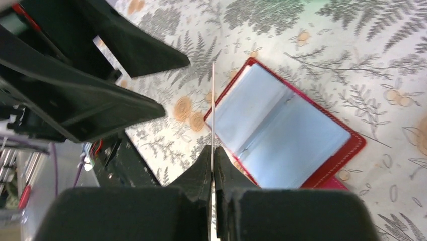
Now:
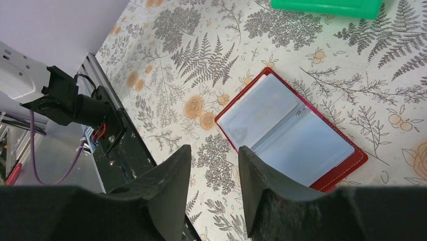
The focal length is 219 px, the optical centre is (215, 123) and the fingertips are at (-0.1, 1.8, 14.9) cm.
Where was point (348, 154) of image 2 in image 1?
[344, 140]
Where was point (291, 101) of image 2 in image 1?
[278, 90]
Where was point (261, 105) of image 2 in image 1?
[247, 98]
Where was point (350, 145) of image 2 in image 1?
[345, 130]
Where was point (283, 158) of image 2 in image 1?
[276, 153]
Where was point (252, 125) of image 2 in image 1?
[240, 121]
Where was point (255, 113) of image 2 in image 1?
[242, 107]
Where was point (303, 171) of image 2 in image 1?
[298, 165]
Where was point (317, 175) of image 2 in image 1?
[314, 167]
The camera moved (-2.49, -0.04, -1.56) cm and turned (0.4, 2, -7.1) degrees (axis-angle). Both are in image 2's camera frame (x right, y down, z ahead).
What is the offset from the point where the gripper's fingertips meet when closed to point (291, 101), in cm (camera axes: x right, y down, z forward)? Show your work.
Same point in image 1: (278, 90)
Lens distortion: small
With the camera's turn undone = (278, 90) rotated by (-0.4, -2, 7.1) degrees = (273, 99)
Disparity in x = 273 - 291 = -18 px
Pixels from centre = 273 - 215 = 58 px
Depth = (focal length * move right - pixels from centre * move ahead) / disparity = (219 * (-2.49) - 58 * (-1.56)) / (-18) = (-545.31 - (-90.48)) / (-18) = -454.83 / (-18) = 25.3 cm
Right of the camera = (x - centre x) * depth / focal length = (291 - 215) * 25.3 / 219 = 8.8 cm
Down from the camera = (y - centre y) * depth / focal length = (101 - 123) * 25.3 / 219 = -2.5 cm
From the fingertips = (right, down, depth) - fingertips = (8.8, -2.5, 25.3) - (-0.1, 1.8, 14.9) = (8.9, -4.3, 10.4) cm
Would closing now pinch that exact spot? no
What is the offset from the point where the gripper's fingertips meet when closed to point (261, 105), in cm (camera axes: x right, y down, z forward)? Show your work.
Same point in image 1: (247, 98)
Lens distortion: small
With the camera's turn undone = (247, 98) rotated by (-0.4, -2, 7.1) degrees = (242, 103)
Disparity in x = 242 - 261 = -19 px
Pixels from centre = 242 - 215 = 27 px
Depth = (focal length * move right - pixels from centre * move ahead) / disparity = (219 * (-2.49) - 27 * (-1.56)) / (-19) = (-545.31 - (-42.12)) / (-19) = -503.19 / (-19) = 26.5 cm
Right of the camera = (x - centre x) * depth / focal length = (261 - 215) * 26.5 / 219 = 5.6 cm
Down from the camera = (y - centre y) * depth / focal length = (105 - 123) * 26.5 / 219 = -2.2 cm
From the fingertips = (right, down, depth) - fingertips = (5.6, -2.2, 26.5) - (-0.1, 1.8, 14.9) = (5.7, -4.0, 11.6) cm
Would closing now pinch that exact spot? no
